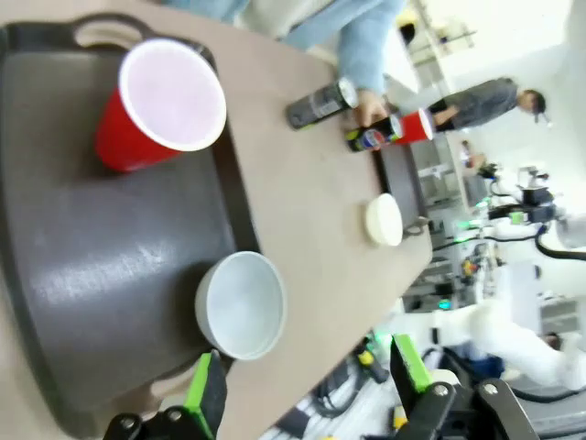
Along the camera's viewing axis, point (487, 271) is 2.804 metres out.
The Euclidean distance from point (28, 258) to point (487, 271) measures 3.405 metres.
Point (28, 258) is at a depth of 0.219 metres.
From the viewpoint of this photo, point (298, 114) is 0.522 metres away.
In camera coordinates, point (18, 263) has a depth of 0.210 metres.
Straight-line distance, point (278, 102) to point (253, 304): 0.346 metres.
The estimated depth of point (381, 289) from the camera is 0.750 metres.
